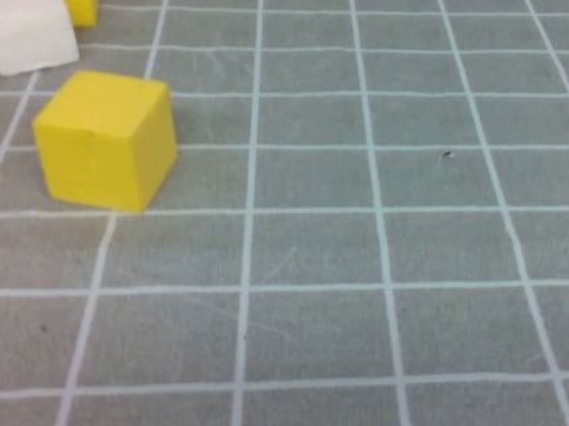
<question>If the yellow cube seen at x=105, y=142 were slid straight up to the top edge of the photo, would it still be in the left half?
(A) no
(B) yes</question>
<answer>(B) yes</answer>
<question>Sweeping upward from the bottom border of the picture, would the white cube seen at x=24, y=20 be reached after the yellow cube seen at x=105, y=142?
(A) yes
(B) no</question>
<answer>(A) yes</answer>
